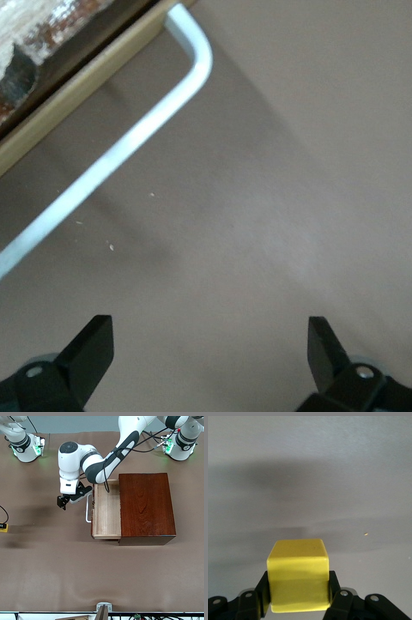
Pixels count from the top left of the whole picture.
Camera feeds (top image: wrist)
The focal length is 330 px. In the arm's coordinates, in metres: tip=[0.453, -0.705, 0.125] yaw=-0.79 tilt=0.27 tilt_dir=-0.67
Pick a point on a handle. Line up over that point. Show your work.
Handle: pixel (109, 164)
Where the gripper would land: (180, 273)
Error right in the picture ≈ -0.043 m
Error up in the picture ≈ 0.083 m
Picture right, in the arm's axes = (cos(yaw), sin(yaw)) = (cos(-0.79), sin(-0.79)) = (0.704, -0.710)
Picture up, in the arm's axes = (-sin(yaw), cos(yaw)) = (0.710, 0.704)
Move = error right × picture right + error up × picture up = -0.043 × (0.704, -0.710) + 0.083 × (0.710, 0.704) = (0.029, 0.089) m
New position = tip + move = (0.453, -0.705) + (0.029, 0.089) = (0.482, -0.616) m
Length of the move = √(0.029² + 0.089²) = 0.094 m
Lined up before the move (within 0.02 m)? 0.094 ≥ 0.02, so no
